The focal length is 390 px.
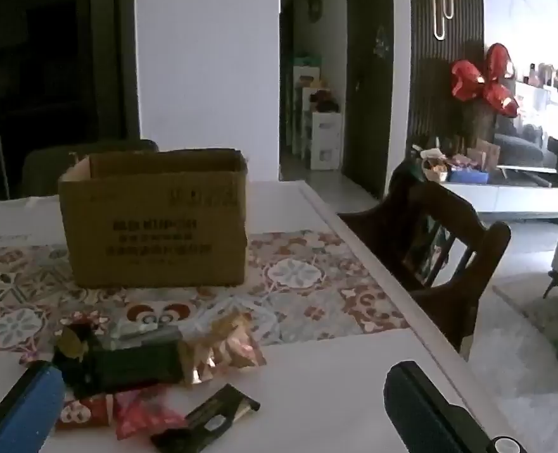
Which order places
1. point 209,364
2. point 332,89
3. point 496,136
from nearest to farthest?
point 209,364, point 496,136, point 332,89

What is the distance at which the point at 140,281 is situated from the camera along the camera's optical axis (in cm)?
47.5

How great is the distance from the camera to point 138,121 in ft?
4.962

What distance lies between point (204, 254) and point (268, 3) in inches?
54.36

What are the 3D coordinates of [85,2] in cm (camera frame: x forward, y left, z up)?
(139.8, 83.3, 104.1)

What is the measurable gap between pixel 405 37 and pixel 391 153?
904 millimetres

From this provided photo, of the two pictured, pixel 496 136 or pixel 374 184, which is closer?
pixel 496 136

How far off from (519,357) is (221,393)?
163.4 cm

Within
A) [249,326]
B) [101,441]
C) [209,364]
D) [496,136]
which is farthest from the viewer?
[496,136]

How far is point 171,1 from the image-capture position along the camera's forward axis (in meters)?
1.355

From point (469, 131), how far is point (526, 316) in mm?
1464

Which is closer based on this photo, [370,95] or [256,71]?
[256,71]

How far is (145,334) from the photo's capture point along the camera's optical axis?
14.63 inches

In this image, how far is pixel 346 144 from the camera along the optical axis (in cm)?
373.1

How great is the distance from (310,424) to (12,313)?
0.382 metres

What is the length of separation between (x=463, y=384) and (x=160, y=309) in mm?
350

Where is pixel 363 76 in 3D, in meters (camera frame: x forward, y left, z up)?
(3.256, -0.783, 1.333)

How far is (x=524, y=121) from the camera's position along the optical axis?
105.89 inches

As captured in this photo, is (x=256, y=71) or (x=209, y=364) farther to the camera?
(x=256, y=71)

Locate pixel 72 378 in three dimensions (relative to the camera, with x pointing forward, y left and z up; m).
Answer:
(0.304, 0.187, -0.141)

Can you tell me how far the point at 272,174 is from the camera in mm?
1749

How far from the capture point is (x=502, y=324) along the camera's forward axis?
5.377 ft

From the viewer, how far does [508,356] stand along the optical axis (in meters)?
1.426
